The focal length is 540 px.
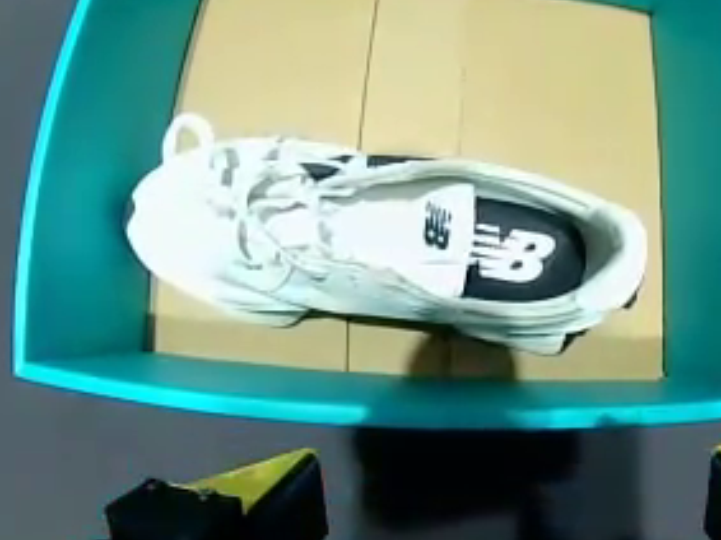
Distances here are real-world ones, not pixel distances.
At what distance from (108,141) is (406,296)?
0.202 m

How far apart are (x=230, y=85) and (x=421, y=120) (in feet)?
0.465

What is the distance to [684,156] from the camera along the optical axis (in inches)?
11.60

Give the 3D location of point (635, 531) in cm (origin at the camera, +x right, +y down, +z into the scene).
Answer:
(18.0, 18.7, 31.0)

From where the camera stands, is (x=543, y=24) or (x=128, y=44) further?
(x=543, y=24)

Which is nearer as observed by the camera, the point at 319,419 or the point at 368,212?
the point at 319,419

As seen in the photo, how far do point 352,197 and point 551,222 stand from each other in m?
0.104

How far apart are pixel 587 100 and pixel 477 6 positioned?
10.8 cm

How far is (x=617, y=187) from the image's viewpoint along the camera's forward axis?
1.093ft

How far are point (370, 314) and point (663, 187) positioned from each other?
226 millimetres

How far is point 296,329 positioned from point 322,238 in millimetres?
105

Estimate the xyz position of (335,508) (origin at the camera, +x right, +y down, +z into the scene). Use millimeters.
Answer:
(-24, 155, 335)

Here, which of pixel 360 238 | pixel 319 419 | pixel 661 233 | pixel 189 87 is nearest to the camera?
pixel 319 419

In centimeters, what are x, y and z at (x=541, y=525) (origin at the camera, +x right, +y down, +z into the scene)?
(11.2, 17.3, 31.8)

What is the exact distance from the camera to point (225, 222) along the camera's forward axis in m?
0.271

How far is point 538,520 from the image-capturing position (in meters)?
0.319

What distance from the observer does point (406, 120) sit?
35.3 centimetres

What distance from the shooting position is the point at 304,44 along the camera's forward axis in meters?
0.366

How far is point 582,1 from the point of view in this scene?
13.77 inches

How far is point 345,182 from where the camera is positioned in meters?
0.254

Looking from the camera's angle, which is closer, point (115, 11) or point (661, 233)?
point (115, 11)

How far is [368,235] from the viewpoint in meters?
0.253

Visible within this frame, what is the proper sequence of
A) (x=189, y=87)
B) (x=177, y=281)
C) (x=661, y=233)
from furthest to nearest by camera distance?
1. (x=189, y=87)
2. (x=661, y=233)
3. (x=177, y=281)
